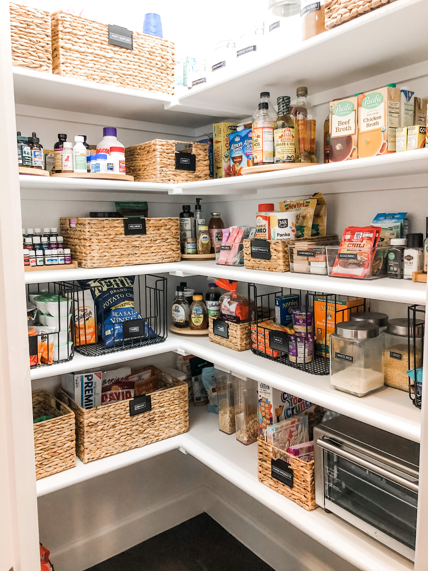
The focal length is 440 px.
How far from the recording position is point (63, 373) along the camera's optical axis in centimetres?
170

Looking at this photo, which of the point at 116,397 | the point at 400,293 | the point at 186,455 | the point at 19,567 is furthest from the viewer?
the point at 186,455

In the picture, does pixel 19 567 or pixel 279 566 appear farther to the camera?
pixel 279 566

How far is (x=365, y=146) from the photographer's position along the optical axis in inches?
49.4

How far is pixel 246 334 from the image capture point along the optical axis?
1.85m

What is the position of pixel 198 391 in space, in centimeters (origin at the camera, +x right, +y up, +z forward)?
(-8, -55, 231)

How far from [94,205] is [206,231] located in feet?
1.78

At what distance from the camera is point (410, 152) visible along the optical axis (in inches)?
41.1

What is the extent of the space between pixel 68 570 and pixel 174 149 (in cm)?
201

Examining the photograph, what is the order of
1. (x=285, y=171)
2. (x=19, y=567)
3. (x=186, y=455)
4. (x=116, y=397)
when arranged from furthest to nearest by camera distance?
1. (x=186, y=455)
2. (x=116, y=397)
3. (x=285, y=171)
4. (x=19, y=567)

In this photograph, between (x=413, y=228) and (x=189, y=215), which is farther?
(x=189, y=215)

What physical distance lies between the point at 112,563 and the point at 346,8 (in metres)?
2.46

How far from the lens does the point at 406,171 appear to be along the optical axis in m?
1.32

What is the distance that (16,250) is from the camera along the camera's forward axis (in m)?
0.80

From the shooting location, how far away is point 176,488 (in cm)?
247

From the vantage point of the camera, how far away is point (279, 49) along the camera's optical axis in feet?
4.46

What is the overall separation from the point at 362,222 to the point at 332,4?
71 centimetres

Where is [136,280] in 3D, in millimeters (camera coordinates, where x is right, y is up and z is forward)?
(-394, 24, 2248)

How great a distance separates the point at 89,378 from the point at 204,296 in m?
0.77

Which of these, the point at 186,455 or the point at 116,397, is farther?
the point at 186,455

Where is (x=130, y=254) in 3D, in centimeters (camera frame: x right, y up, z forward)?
(-36, 13, 189)

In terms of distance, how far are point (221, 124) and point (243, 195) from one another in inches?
14.1

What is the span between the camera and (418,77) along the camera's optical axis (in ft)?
4.50
